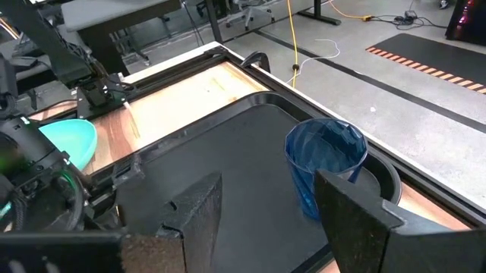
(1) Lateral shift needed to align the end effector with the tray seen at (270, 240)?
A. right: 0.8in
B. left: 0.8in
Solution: A
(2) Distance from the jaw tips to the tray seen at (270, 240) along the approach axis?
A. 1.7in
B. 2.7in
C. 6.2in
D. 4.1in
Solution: C
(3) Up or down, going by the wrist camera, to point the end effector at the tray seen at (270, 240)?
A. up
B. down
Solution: B
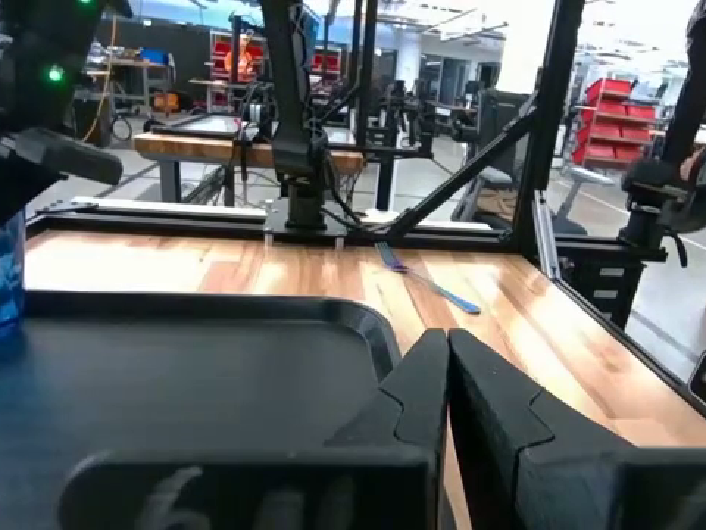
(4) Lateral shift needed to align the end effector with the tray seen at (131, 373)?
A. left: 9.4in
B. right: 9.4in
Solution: A
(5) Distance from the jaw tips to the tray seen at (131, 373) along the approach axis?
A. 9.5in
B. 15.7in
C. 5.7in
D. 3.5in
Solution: A
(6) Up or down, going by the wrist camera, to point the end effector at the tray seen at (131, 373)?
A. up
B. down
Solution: B
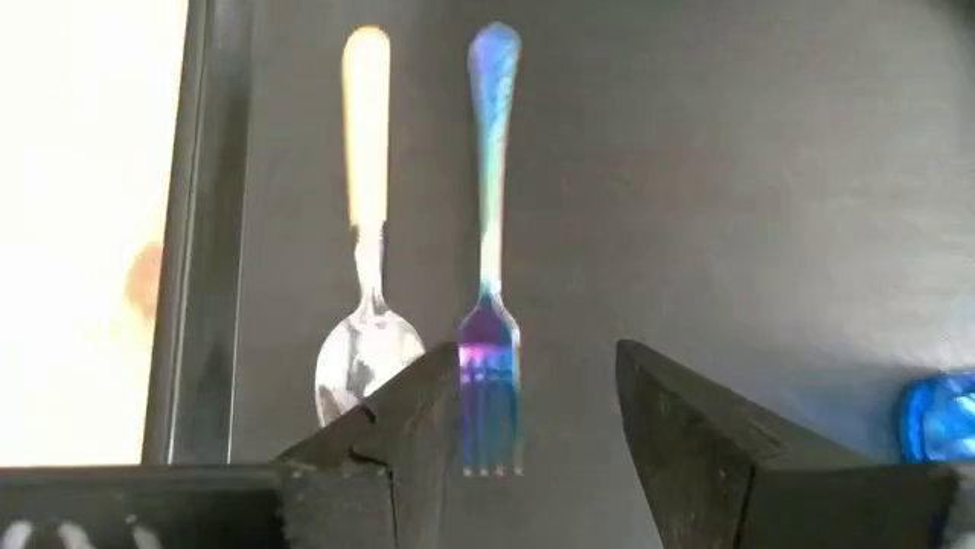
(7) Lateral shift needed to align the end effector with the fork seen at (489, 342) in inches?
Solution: left: 0.5in
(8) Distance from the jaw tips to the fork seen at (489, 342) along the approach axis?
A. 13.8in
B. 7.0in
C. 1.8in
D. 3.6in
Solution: D
